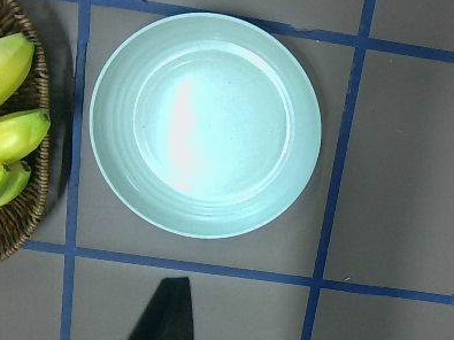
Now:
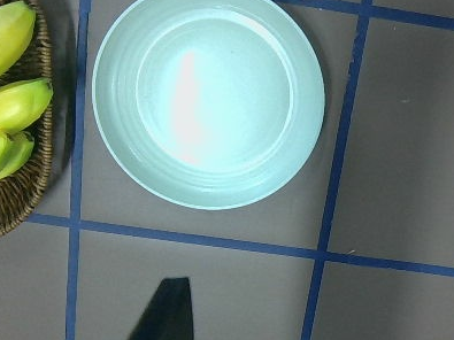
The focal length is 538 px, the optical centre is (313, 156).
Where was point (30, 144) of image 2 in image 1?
[26, 173]
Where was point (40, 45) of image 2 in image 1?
[38, 76]
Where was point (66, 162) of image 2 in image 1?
[62, 190]
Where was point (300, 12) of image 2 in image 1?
[297, 44]
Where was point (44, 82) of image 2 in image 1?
[41, 113]
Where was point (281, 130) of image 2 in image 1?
[277, 159]
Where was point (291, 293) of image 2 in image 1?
[286, 320]
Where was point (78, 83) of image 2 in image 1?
[75, 112]
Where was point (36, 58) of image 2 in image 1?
[33, 88]
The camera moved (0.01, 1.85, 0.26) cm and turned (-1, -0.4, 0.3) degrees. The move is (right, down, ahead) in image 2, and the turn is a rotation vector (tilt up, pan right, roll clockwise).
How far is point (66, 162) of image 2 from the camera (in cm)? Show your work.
Match in image 1: (62, 190)
Lens distortion: small
Without the rotation = (62, 190) rotated by (1, 0.4, -0.3) degrees = (67, 182)
Shift in y = 182 - 162 = 20 px
Pixels from centre = 182 - 156 = 26 px
Depth = (focal length * move down - pixels from centre * move ahead) / shift = (538 * 1.85 - 26 * 0.26) / 20 = (995.3 - 6.76) / 20 = 988.54 / 20 = 49.4 cm
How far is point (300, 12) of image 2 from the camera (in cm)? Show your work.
Match in image 1: (297, 44)
Lens distortion: small
Without the rotation = (297, 44) rotated by (1, 0.4, -0.3) degrees = (300, 34)
Shift in y = 34 - 12 = 22 px
Pixels from centre = 34 - 156 = -122 px
Depth = (focal length * move down - pixels from centre * move ahead) / shift = (538 * 1.85 - (-122) * 0.26) / 22 = (995.3 - (-31.72)) / 22 = 1027.02 / 22 = 46.7 cm
